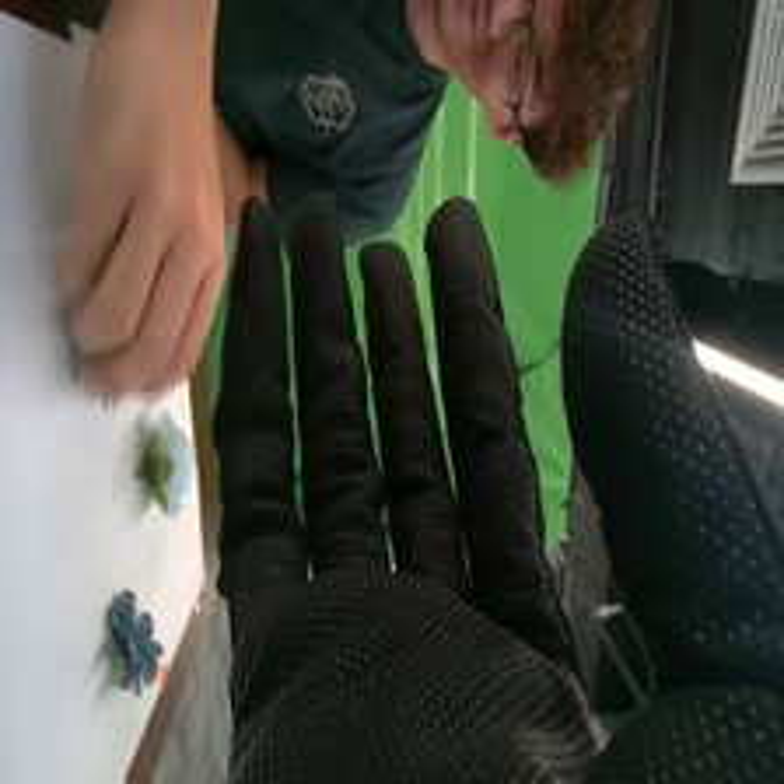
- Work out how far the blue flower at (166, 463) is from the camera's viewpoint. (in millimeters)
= 316
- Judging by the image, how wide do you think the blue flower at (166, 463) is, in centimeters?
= 4
